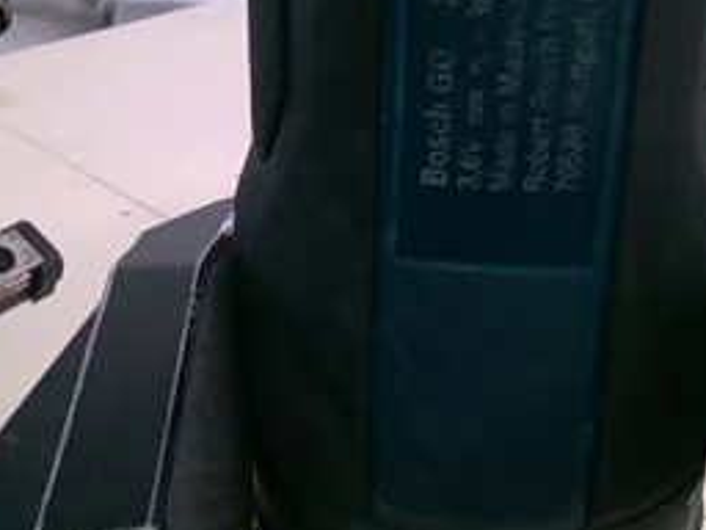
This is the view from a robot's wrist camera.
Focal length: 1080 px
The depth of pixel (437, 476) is 77 mm.
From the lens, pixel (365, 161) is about 69 mm away.
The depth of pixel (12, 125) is 612 mm.
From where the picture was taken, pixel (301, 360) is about 78 mm away.
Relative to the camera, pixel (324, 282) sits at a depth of 75 mm.
